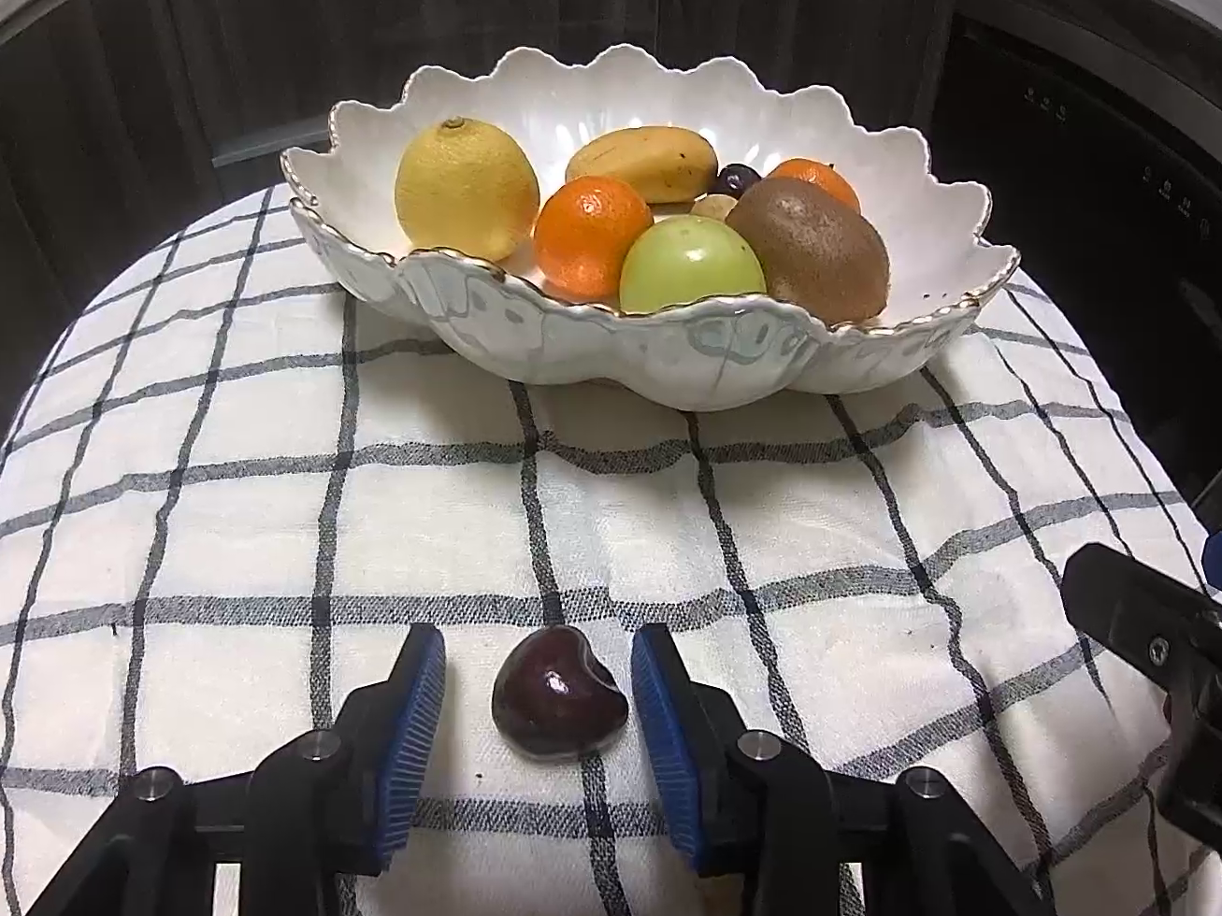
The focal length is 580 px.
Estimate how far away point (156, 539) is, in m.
0.155
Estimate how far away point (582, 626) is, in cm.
13.8
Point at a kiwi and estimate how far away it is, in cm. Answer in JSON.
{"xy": [810, 250], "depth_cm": 16.4}
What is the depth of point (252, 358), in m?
0.208
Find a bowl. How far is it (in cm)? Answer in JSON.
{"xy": [693, 363], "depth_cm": 12.4}
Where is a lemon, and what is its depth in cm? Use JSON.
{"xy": [466, 187], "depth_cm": 17.9}
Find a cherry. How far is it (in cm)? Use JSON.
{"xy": [557, 706], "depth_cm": 10.8}
